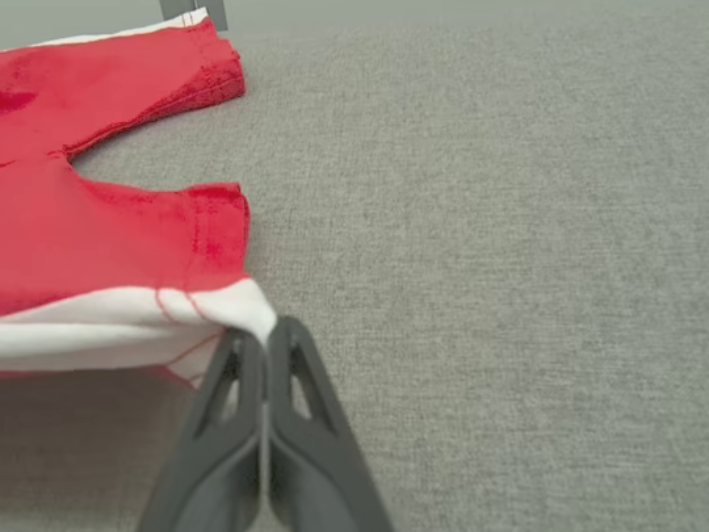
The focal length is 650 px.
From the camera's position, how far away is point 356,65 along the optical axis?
340 mm

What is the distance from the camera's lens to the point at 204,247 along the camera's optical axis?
218 mm

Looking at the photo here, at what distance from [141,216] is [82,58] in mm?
147

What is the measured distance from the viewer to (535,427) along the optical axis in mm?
176

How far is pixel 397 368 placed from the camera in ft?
0.62

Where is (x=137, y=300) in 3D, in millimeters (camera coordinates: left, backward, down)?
(40, -115, 6)

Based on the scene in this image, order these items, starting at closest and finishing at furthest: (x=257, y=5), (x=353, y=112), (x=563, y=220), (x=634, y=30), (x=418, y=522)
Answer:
(x=418, y=522) < (x=563, y=220) < (x=353, y=112) < (x=634, y=30) < (x=257, y=5)

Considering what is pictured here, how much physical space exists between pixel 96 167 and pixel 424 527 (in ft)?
0.67

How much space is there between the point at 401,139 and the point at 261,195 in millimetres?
64

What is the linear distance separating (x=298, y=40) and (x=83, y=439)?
0.903ft

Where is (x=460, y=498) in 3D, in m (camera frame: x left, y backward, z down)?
(-0.025, -0.163, 0.057)

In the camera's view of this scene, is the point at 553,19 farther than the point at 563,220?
Yes

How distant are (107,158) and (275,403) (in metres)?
0.23

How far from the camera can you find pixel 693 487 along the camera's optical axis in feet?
0.54

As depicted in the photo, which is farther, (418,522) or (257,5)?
(257,5)

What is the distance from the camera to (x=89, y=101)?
307 millimetres

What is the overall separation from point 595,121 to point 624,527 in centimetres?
17.2

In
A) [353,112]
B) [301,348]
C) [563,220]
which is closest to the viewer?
[301,348]

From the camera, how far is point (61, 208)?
0.23m

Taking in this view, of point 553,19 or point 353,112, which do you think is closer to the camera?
point 353,112

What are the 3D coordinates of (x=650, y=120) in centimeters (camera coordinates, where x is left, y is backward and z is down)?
(-11.5, -27.9, -5.7)

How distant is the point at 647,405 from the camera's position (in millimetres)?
181

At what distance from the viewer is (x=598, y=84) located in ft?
1.00
